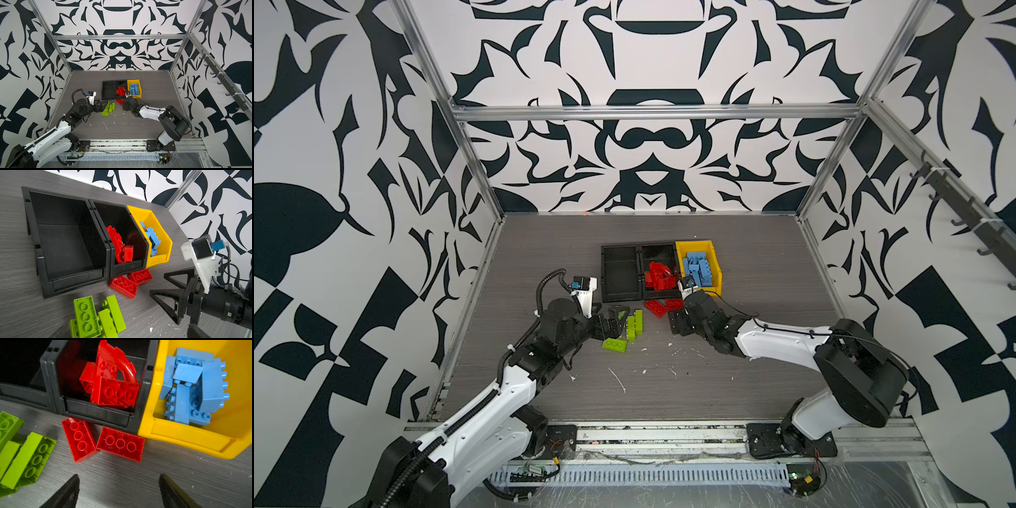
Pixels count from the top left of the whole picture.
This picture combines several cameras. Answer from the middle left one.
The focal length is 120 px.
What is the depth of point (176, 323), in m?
0.245
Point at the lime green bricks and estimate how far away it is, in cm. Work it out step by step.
Pixel: (96, 324)
Opposite edges: (76, 321), (97, 317)
Apparent size = √((97 − 76)² + (321 − 317)²) = 21 px
Actual size ≈ 3.5 cm
Depth = focal length × actual size ÷ apparent size = 120 × 3.5 ÷ 21 = 20.0 cm
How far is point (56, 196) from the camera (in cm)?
24.8
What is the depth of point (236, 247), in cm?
58.9
